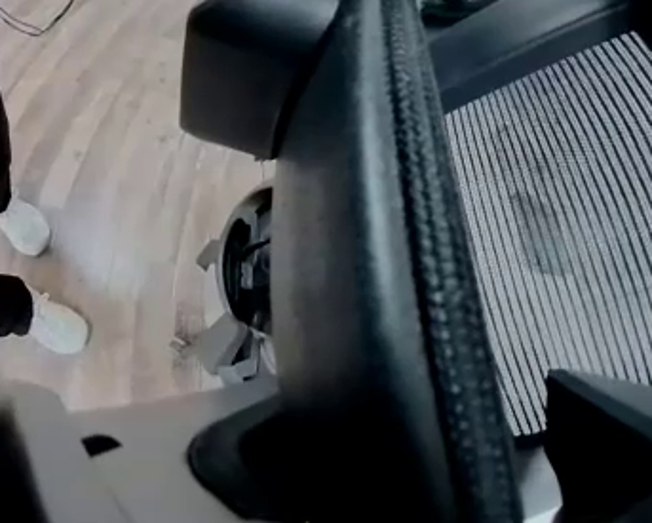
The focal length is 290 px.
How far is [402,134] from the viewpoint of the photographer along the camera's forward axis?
8.0cm

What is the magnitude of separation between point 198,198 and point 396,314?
40.67 inches

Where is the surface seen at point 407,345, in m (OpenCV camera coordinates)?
(0.020, 0.022, 0.070)

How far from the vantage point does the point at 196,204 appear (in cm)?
97.4

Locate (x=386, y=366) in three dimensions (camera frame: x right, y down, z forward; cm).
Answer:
(1.4, 2.7, 7.1)

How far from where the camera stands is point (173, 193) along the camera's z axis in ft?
3.121

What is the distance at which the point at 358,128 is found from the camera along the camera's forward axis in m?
0.084

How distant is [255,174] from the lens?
108.3 centimetres

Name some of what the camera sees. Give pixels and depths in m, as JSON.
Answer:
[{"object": "backrest", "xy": [381, 174], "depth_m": 0.079}]

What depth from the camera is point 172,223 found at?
3.049 feet

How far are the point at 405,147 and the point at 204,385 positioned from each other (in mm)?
980

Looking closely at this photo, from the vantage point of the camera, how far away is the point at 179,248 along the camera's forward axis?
3.026 ft

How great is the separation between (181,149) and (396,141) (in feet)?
3.646

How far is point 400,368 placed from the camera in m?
0.070
